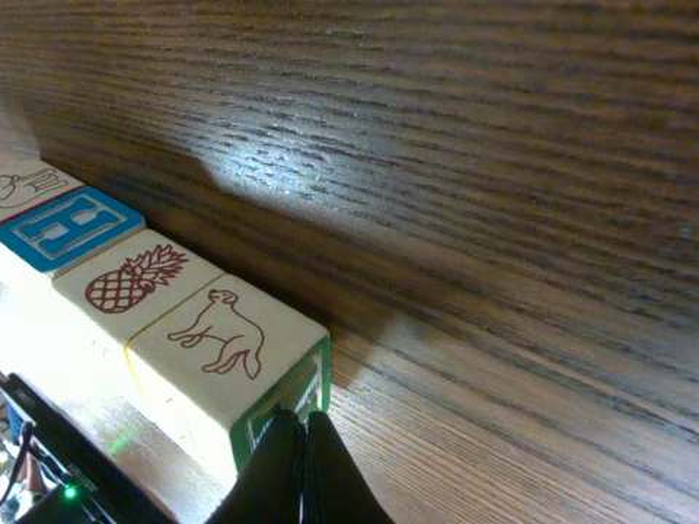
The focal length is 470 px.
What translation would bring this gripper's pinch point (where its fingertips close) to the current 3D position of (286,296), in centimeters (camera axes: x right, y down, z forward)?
(-0.4, -2.7, 1.2)

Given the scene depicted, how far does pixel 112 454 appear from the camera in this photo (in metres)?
0.377

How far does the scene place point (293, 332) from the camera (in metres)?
0.096

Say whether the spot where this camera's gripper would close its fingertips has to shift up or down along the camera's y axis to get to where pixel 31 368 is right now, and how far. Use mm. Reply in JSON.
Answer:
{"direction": "down", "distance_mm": 65}

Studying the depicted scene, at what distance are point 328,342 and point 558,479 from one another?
0.048 metres

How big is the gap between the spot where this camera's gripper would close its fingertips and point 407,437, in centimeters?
2.7

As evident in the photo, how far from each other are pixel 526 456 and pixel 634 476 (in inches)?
0.65

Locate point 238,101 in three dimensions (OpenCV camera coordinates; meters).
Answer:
(-0.020, -0.029, 0.083)

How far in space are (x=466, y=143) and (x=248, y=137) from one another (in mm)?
41

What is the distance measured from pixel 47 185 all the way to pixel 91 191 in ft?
0.050

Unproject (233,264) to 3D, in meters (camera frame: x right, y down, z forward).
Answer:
(-0.028, 0.001, 0.112)

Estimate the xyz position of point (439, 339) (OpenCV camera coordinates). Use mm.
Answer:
(16, 14, 86)

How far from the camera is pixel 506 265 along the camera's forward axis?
0.070 metres

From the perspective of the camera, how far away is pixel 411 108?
0.066m

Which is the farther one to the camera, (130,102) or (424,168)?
(130,102)

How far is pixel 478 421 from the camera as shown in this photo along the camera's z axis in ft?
0.300

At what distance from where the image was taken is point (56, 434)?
0.442m

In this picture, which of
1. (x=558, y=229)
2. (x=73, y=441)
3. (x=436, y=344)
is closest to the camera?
(x=558, y=229)

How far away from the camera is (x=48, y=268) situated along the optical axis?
0.338 ft

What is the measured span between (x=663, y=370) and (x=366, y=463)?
8.0 cm

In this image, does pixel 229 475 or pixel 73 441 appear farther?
pixel 73 441

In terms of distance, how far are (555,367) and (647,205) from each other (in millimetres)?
29

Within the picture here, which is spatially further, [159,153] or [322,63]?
[159,153]

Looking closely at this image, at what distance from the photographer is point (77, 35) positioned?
3.92 inches

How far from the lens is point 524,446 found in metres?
0.088

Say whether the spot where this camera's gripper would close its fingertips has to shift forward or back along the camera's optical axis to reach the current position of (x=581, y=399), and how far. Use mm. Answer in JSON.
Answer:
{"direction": "back", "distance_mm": 19}

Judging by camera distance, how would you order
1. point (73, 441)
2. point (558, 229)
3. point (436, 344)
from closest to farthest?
point (558, 229)
point (436, 344)
point (73, 441)
